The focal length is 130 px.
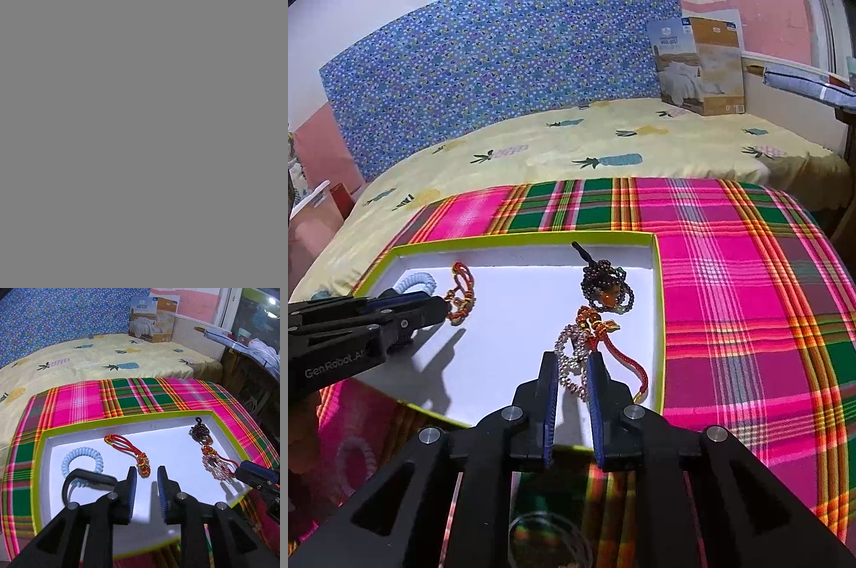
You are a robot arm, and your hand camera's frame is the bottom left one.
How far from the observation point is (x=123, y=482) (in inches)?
3.67

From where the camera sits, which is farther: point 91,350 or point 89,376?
point 91,350

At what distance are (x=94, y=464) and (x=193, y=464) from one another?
0.134m

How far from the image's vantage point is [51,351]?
73.6 centimetres

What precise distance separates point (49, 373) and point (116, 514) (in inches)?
26.18

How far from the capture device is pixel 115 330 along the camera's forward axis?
1.134 meters

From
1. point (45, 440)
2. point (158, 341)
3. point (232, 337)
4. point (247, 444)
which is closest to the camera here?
point (45, 440)

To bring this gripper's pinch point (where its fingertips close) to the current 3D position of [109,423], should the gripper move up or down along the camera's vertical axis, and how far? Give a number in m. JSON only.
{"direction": "up", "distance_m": 0.049}

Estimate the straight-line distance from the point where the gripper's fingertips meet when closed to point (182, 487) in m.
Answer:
0.059

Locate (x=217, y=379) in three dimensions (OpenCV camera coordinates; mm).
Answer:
(667, -429, 949)

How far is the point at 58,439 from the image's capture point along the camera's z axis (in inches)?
6.20

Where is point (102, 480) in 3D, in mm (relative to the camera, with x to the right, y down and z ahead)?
(-37, 50, 118)

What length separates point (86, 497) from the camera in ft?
0.409

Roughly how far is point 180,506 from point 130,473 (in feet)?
0.166

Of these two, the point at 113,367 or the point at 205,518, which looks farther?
the point at 113,367

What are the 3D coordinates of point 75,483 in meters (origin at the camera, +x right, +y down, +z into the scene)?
(-0.074, 0.061, 0.128)

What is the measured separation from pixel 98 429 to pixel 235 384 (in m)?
1.239

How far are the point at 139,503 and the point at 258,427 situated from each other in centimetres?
38.0

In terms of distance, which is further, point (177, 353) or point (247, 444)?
point (177, 353)

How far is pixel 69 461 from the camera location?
0.149m

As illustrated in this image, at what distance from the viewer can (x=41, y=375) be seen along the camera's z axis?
466 millimetres

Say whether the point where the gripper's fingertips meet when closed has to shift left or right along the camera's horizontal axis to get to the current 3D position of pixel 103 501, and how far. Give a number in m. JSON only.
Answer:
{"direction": "left", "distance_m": 0.028}

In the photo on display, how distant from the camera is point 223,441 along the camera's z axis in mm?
198

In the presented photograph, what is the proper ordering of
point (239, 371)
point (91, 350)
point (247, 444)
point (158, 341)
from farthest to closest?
point (158, 341), point (239, 371), point (91, 350), point (247, 444)

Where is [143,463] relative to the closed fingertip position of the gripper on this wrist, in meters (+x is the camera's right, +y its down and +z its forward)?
(-0.002, 0.000, 0.027)

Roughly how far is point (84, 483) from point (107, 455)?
0.161 ft

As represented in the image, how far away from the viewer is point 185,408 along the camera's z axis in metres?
0.264
